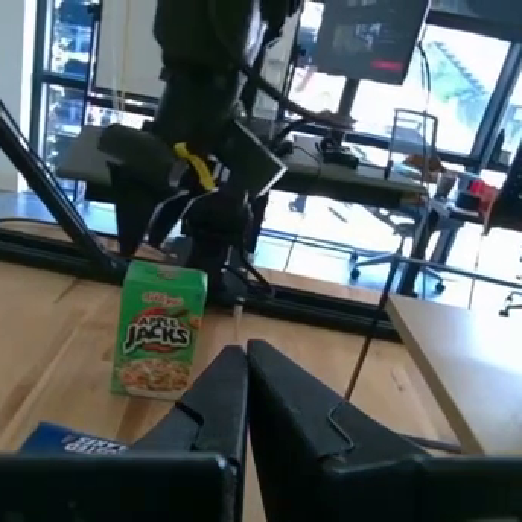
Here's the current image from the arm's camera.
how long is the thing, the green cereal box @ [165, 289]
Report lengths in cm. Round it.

13 centimetres

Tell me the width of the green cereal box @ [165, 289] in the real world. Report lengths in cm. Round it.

7 centimetres

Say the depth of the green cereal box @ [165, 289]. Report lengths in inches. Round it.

17 inches

